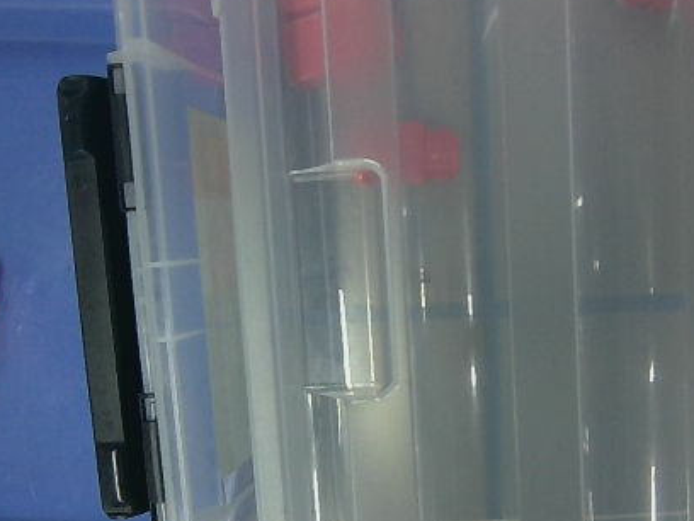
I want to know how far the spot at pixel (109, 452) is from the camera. Roughly 32.1 centimeters.
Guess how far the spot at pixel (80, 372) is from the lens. 47.4 centimeters, roughly.
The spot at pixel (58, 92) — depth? That's 31.9 centimeters.
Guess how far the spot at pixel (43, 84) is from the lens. Roughly 47.1 centimeters from the viewpoint.
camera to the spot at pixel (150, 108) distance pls Around 29.5 centimeters.
